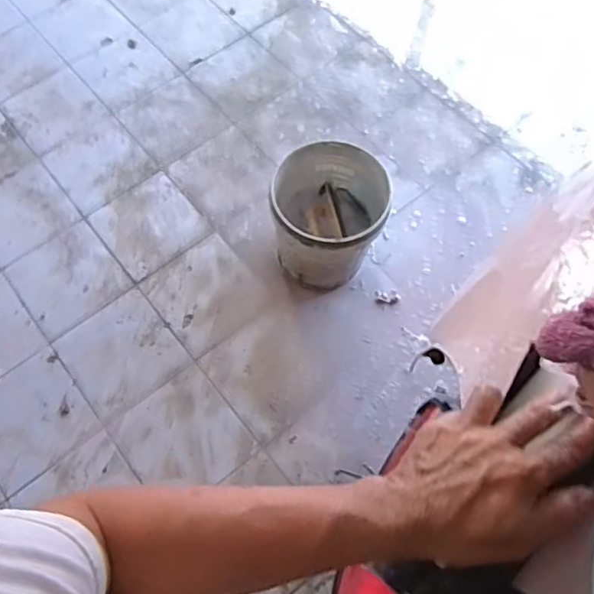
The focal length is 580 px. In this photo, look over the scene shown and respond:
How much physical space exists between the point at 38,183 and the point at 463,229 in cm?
133.1

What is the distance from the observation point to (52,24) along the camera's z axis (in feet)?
6.683

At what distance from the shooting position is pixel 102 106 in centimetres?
190.9

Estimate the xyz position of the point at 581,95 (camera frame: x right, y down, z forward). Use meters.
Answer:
(0.898, -0.647, 1.990)

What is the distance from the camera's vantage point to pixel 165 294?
1.653m

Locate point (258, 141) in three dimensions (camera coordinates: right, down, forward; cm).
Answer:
(-13.1, -51.1, 189.8)

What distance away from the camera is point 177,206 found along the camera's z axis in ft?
5.863

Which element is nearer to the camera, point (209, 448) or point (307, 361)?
point (209, 448)

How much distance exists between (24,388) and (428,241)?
1.241 meters

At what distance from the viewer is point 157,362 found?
157.0 centimetres

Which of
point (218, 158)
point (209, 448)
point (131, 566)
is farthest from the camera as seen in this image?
point (218, 158)

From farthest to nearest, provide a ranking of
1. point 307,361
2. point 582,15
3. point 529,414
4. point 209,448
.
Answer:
point 582,15, point 307,361, point 209,448, point 529,414

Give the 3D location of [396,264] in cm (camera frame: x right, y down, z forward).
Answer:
(28.3, -9.7, 175.1)

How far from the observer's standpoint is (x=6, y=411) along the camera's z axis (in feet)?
4.879

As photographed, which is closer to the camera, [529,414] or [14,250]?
[529,414]

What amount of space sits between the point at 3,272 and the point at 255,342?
794 millimetres

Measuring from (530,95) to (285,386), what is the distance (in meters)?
1.290

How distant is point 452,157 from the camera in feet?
6.268

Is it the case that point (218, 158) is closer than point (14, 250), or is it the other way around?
point (14, 250)

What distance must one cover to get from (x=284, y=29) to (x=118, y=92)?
650mm

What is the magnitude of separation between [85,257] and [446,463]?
1468mm

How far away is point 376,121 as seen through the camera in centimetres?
195.5

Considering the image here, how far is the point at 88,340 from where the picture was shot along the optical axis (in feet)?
5.205
